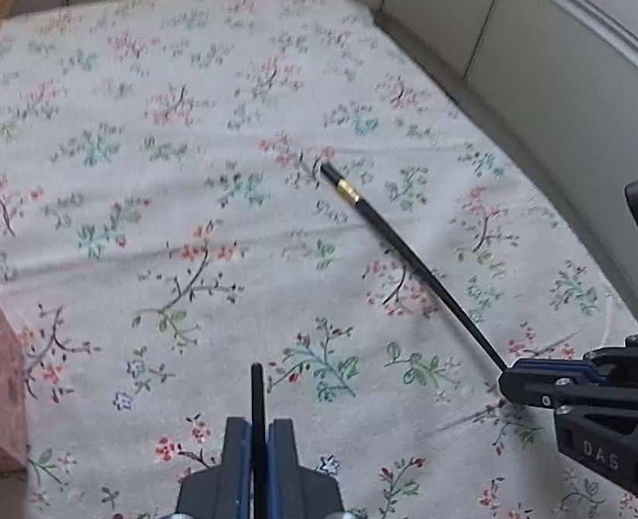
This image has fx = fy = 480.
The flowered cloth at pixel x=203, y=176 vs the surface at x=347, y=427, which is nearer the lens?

the surface at x=347, y=427

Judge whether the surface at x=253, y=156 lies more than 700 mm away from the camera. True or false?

false

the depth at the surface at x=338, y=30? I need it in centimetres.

48.1 cm

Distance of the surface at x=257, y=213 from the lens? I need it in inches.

11.4 in

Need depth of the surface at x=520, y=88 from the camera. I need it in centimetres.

85.3 cm

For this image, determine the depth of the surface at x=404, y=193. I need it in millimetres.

329 mm

